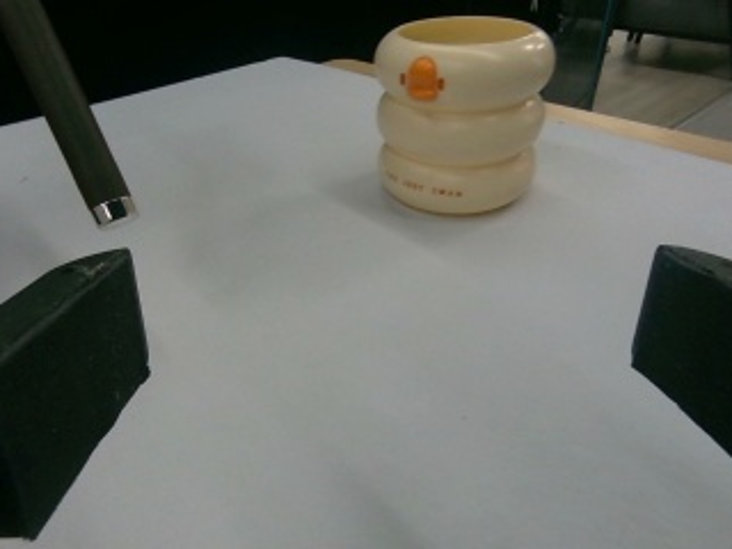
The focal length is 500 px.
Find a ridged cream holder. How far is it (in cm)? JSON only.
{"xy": [463, 67], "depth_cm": 25.2}
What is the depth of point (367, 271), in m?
0.27
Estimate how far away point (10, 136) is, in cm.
46.8
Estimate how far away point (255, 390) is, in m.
0.21
